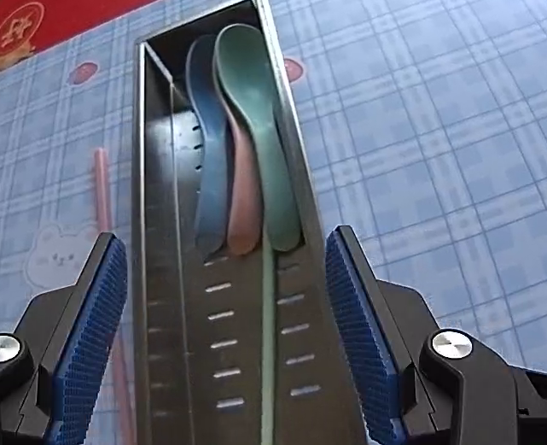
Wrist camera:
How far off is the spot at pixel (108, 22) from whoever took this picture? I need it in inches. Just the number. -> 16.9
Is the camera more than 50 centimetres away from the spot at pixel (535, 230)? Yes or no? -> No
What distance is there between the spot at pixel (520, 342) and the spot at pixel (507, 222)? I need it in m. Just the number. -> 0.060
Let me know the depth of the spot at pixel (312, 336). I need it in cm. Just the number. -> 25.2
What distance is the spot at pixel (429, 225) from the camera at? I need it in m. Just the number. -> 0.258
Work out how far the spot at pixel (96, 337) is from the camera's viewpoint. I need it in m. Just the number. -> 0.097
